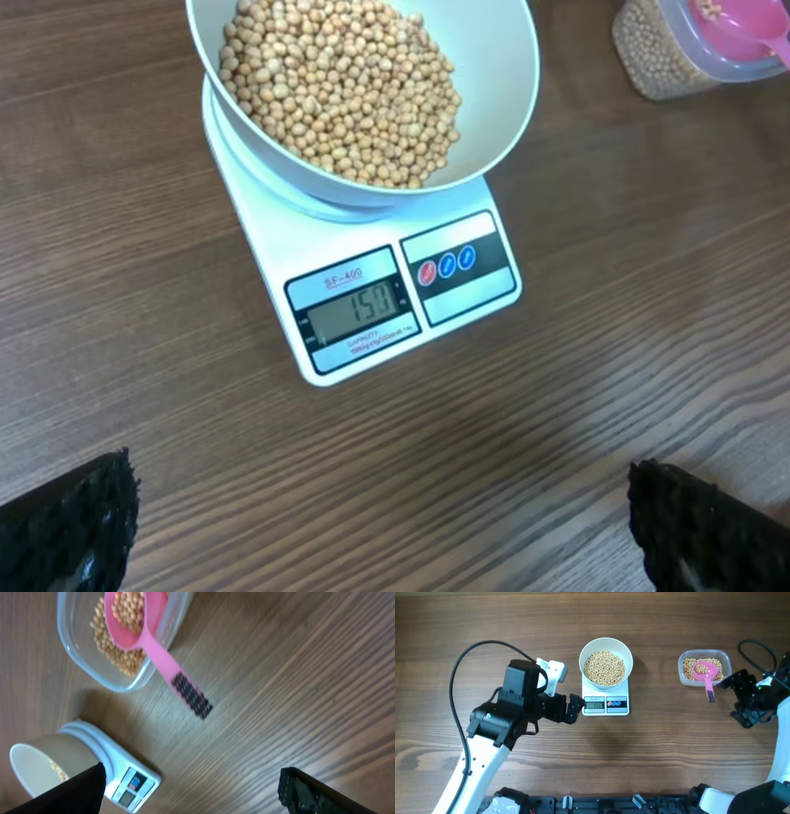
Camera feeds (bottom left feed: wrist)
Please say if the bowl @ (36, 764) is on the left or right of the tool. left
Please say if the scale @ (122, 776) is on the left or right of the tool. left
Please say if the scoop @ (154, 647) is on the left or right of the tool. left
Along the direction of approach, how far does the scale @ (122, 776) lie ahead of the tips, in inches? 8.3
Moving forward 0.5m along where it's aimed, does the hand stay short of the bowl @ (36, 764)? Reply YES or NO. NO
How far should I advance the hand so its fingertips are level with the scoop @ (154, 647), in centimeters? 10.1
